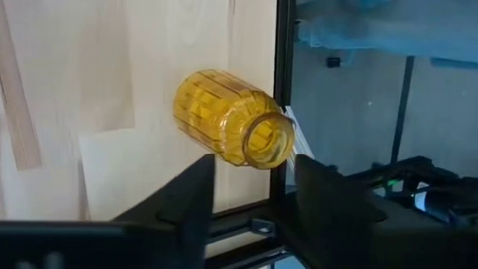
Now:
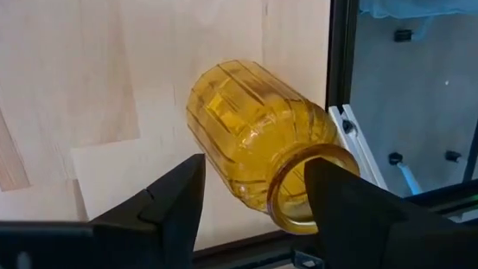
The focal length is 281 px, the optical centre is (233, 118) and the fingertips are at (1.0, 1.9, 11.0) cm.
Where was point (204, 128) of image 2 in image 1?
[194, 113]
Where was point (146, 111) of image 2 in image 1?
[141, 105]
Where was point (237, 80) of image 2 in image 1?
[216, 81]
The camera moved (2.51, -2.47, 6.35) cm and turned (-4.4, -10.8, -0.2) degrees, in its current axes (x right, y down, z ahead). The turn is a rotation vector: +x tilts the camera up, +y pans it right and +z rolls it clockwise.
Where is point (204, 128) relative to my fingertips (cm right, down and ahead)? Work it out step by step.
Match in image 1: (194, 113)
Lens distortion: small
With the camera's turn undone = (194, 113) rotated by (4.4, 10.8, 0.2) degrees = (247, 91)
Parallax in x = 247 - 204 = 43 px
Pixels from centre = 247 - 233 = 14 px
Depth = (focal length * move right - pixels from centre * move ahead) / parallax = (281 * 2.51 - 14 * 6.35) / 43 = (705.31 - 88.9) / 43 = 616.41 / 43 = 14.3 cm
Right of the camera = (x - centre x) * depth / focal length = (204 - 233) * 14.3 / 281 = -1.5 cm
Down from the camera = (y - centre y) * depth / focal length = (128 - 118) * 14.3 / 281 = 0.5 cm
From the fingertips = (right, down, depth) - fingertips = (-1.5, 0.5, 14.3) - (1.0, 1.9, 11.0) = (-2.5, -1.4, 3.3) cm
If I closed now, would that point be between the fingertips? no
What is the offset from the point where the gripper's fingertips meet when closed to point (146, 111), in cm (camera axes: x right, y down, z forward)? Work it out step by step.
Match in image 1: (141, 105)
Lens distortion: small
With the camera's turn undone = (141, 105) rotated by (4.4, 10.8, 0.2) degrees = (197, 84)
Parallax in x = 197 - 146 = 51 px
Pixels from centre = 197 - 233 = -36 px
Depth = (focal length * move right - pixels from centre * move ahead) / parallax = (281 * 2.51 - (-36) * 6.35) / 51 = (705.31 - (-228.6)) / 51 = 933.91 / 51 = 18.3 cm
Right of the camera = (x - centre x) * depth / focal length = (146 - 233) * 18.3 / 281 = -5.7 cm
Down from the camera = (y - centre y) * depth / focal length = (111 - 118) * 18.3 / 281 = -0.5 cm
From the fingertips = (right, down, depth) - fingertips = (-5.7, -0.5, 18.3) - (1.0, 1.9, 11.0) = (-6.7, -2.4, 7.3) cm
If I closed now, would that point be between the fingertips? no
